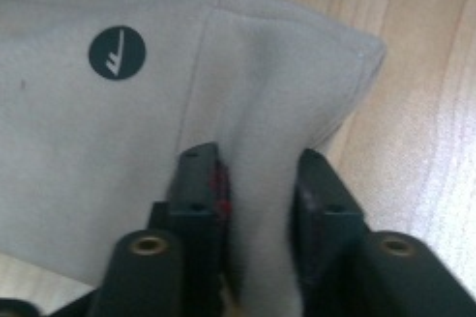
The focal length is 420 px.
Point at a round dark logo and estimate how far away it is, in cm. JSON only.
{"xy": [119, 47], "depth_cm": 11.6}
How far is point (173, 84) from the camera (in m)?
0.112
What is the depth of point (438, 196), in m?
0.108
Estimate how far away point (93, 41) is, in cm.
11.7
